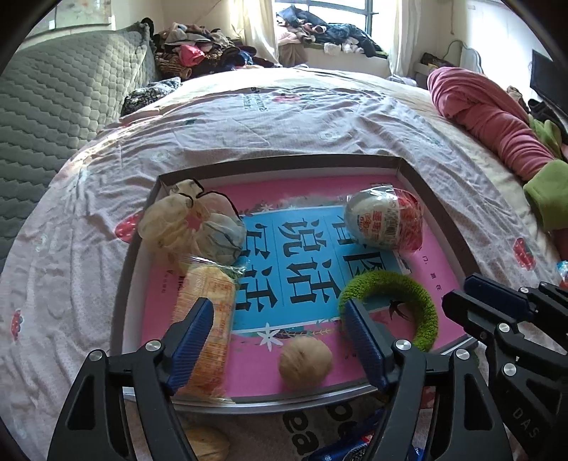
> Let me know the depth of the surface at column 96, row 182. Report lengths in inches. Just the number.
11.3
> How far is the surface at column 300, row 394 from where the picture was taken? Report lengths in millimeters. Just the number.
120
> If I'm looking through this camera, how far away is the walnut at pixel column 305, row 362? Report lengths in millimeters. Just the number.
117
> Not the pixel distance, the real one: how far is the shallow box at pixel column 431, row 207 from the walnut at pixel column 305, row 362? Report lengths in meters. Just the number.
0.217
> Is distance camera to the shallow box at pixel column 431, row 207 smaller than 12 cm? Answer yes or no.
No.
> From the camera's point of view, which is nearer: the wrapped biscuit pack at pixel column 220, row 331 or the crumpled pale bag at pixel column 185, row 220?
wrapped biscuit pack
